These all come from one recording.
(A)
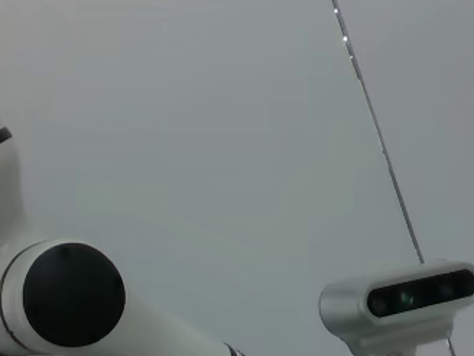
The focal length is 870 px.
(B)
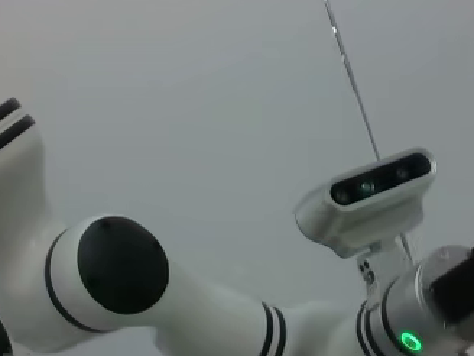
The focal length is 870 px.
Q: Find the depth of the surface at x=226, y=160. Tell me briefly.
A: Approximately 88.9 cm.
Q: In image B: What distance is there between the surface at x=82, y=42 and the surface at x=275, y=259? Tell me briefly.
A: 29.3 cm
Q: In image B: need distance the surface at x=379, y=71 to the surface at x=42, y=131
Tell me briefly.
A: Approximately 34.8 cm.
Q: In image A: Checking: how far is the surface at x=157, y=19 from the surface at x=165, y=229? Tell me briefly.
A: 21.3 cm or so.
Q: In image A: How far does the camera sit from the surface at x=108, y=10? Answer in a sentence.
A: The camera is 89.5 cm from the surface at x=108, y=10.
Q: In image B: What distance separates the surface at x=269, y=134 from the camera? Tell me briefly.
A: Looks like 89.3 cm.
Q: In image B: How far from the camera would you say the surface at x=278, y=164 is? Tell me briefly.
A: 89.1 cm from the camera.
